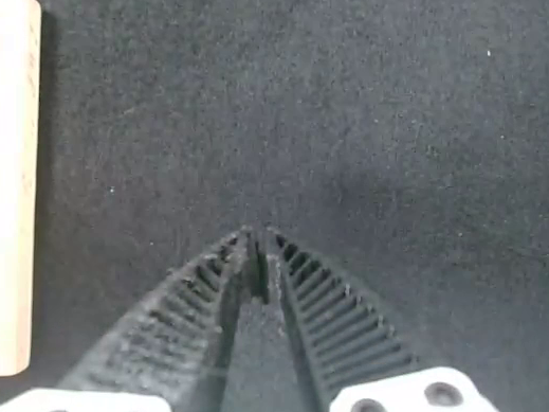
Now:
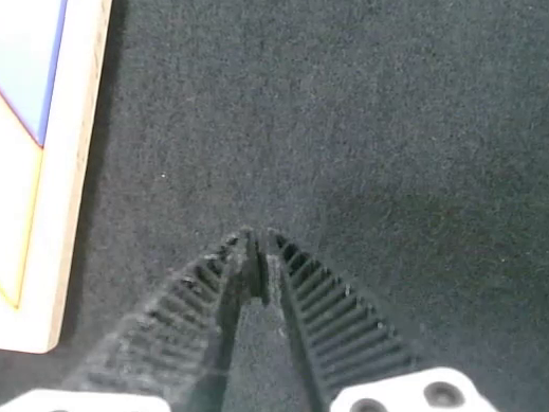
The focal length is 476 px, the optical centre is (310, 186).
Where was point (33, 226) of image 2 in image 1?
out of view
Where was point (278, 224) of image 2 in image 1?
[230, 224]
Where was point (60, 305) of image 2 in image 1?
[25, 329]
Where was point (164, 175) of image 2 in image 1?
[112, 189]
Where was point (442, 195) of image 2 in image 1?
[391, 176]
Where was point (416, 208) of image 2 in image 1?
[366, 192]
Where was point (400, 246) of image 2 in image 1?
[354, 232]
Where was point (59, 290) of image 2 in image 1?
[22, 314]
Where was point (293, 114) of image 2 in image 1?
[233, 114]
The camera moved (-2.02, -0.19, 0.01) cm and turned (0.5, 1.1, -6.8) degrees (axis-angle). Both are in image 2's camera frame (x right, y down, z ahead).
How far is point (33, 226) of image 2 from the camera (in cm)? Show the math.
In image 1: out of view, so can't triangulate
Estimated depth ~ 14.8 cm
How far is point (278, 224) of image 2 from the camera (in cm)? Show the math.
In image 1: (230, 224)
Lens distortion: small
Without the rotation = (230, 224) rotated by (-0.5, -1.1, 6.8) degrees = (216, 218)
Parallax in x = 216 - 278 = -62 px
Pixels from centre = 216 - 310 = -94 px
Depth = (focal length * move right - pixels from centre * move ahead) / parallax = (476 * (-2.02) - (-94) * 0.01) / (-62) = (-961.52 - (-0.94)) / (-62) = -960.58 / (-62) = 15.5 cm
